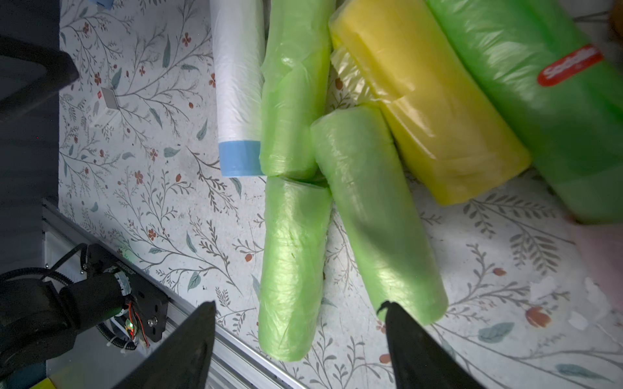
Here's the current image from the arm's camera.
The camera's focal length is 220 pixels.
Tell me how much farther the gripper must advance to line up with the boxed green roll at (358, 159). I need it in centimetres. Use a full sentence.
The forward distance from the fingertips along the approach axis to the boxed green roll at (358, 159) is 6.7 cm.

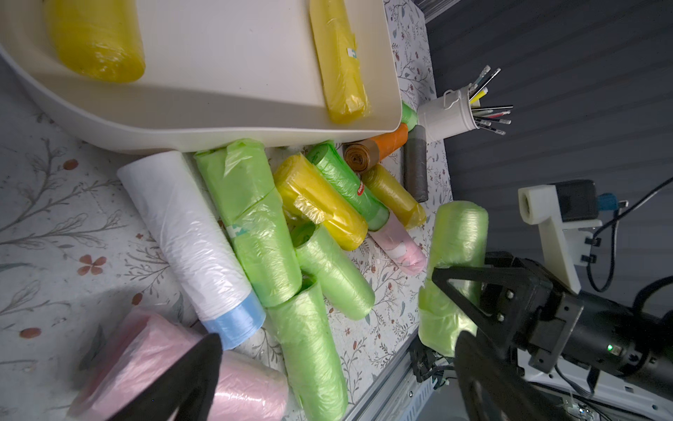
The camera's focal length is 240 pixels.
Tell me how much farther the gripper must advance to line up with the pink roll at (391, 237). I need it in centimetres. Use a full sentence.
The forward distance from the fingertips along the approach axis to the pink roll at (391, 237) is 23.9 cm.

